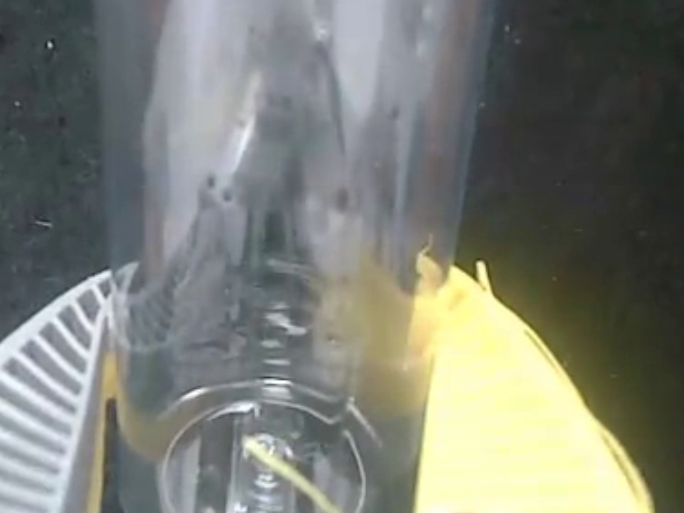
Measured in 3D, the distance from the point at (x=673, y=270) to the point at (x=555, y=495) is 6.2 cm.
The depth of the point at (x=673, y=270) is 15.3 cm.
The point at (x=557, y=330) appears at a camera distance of 15.1 cm.
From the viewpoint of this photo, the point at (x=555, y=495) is 10.7 cm away.
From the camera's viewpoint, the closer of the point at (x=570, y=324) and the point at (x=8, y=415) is the point at (x=8, y=415).
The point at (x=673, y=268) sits 15.3 cm from the camera.
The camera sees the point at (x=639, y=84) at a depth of 14.9 cm.
